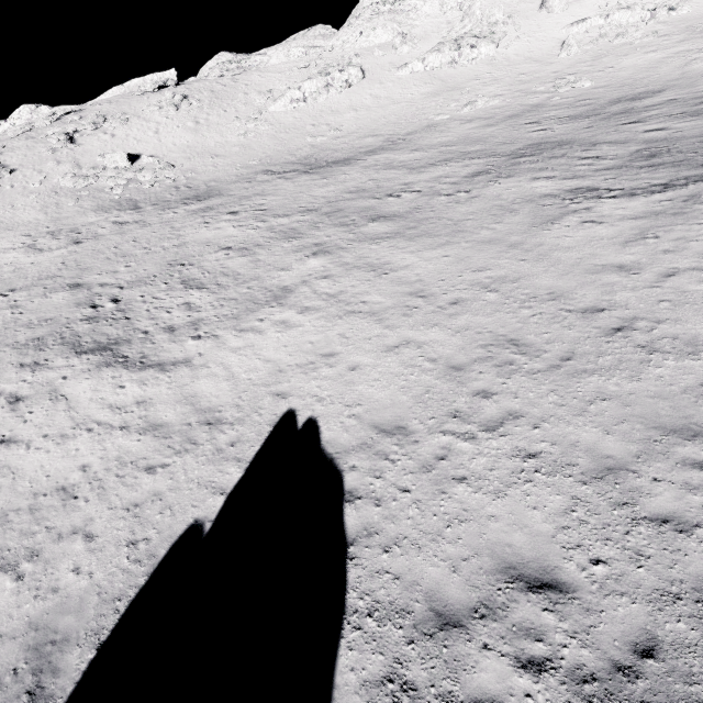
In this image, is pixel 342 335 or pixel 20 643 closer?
pixel 20 643

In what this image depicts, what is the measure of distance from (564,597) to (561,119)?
32352 mm

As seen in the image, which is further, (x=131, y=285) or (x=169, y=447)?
(x=131, y=285)

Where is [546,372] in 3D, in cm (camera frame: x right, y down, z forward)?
(491, 54, 884)

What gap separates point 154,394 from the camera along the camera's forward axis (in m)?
12.2

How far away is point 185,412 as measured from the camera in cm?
1145

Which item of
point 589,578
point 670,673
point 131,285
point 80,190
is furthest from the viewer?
point 80,190

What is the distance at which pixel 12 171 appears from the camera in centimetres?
3431

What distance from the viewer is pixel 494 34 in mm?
41438

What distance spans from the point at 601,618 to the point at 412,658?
9.58 feet

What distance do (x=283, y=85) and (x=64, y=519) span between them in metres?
52.5

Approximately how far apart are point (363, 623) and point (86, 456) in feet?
31.4

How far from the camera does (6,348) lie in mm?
15477

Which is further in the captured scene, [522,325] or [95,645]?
[522,325]

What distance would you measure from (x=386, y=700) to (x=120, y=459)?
362 inches

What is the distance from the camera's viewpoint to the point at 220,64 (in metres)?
51.2

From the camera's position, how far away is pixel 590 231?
41.7 feet

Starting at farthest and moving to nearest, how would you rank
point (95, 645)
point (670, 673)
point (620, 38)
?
point (620, 38) → point (95, 645) → point (670, 673)

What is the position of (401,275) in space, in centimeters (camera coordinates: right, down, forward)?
(202, -308, 1417)

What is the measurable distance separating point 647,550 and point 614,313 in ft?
20.4

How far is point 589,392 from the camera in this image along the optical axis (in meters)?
8.06

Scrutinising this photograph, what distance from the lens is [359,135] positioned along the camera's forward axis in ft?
116

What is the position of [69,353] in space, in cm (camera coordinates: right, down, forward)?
(-1178, 7, 1470)
